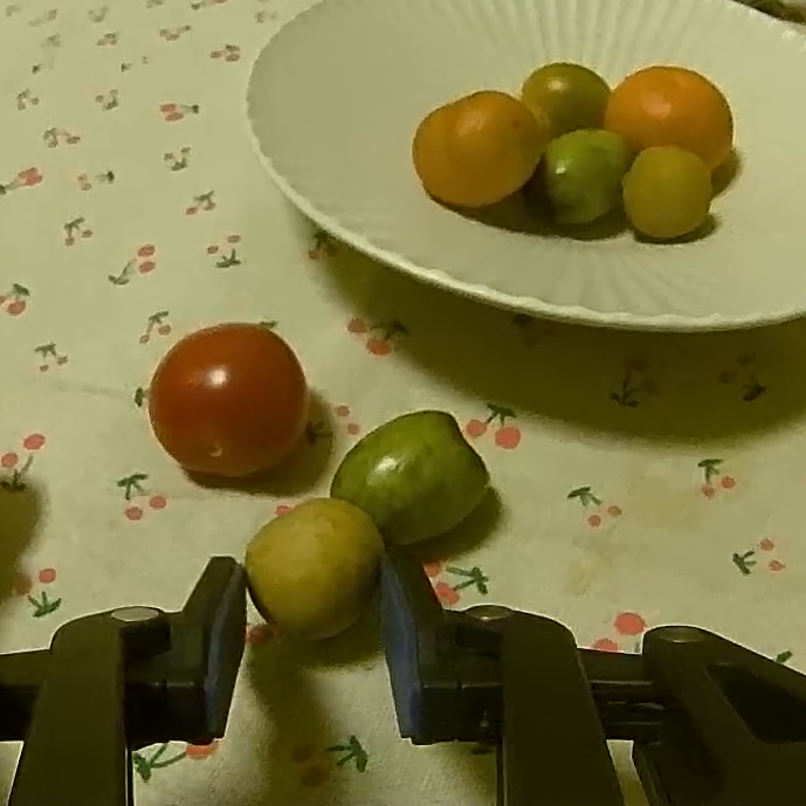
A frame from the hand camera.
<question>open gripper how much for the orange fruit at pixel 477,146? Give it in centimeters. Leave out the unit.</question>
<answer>3.8</answer>
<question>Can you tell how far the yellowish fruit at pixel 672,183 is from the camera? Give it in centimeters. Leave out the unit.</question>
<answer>22.9</answer>
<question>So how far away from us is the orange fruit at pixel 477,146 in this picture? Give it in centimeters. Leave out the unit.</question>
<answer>22.9</answer>
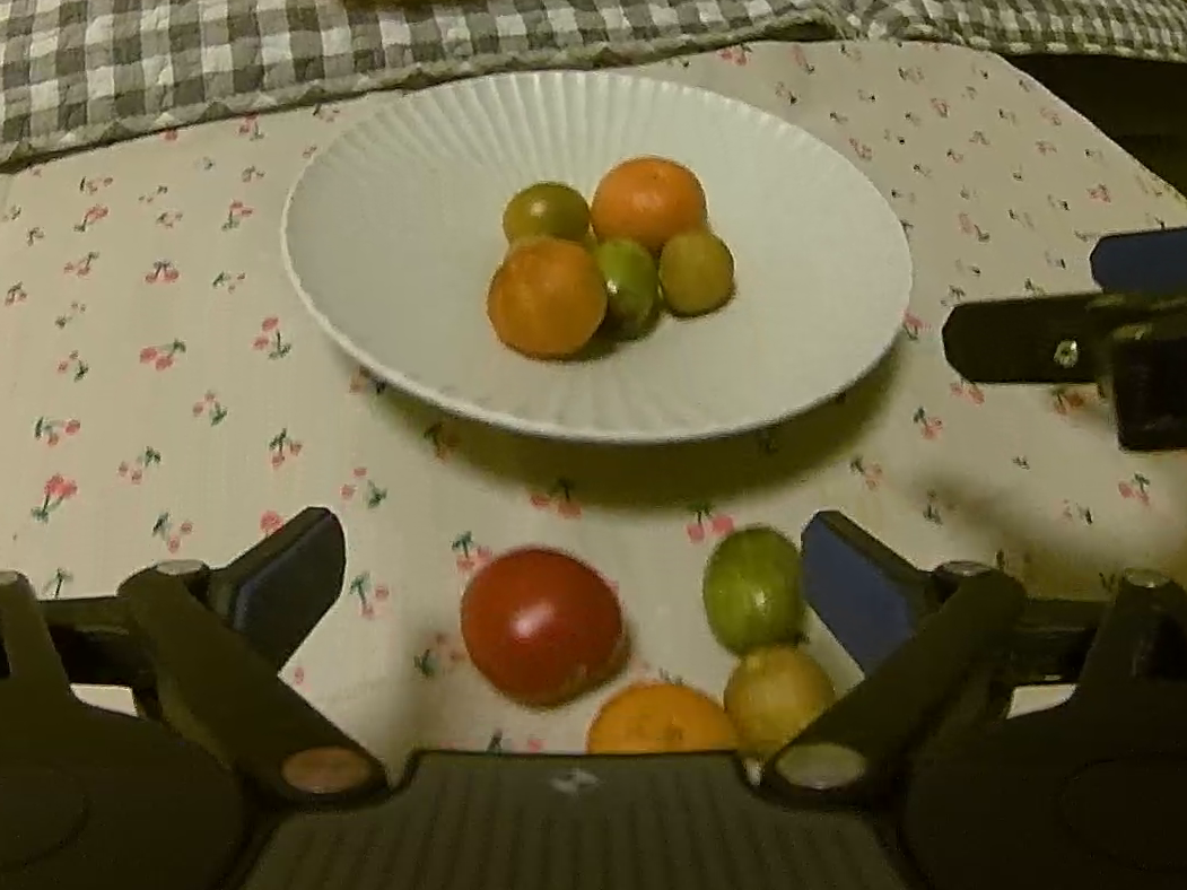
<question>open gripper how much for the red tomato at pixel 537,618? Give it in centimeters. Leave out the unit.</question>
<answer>3.5</answer>
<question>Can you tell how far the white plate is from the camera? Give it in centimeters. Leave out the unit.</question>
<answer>29.2</answer>
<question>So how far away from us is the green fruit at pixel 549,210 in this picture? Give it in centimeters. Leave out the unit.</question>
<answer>29.7</answer>
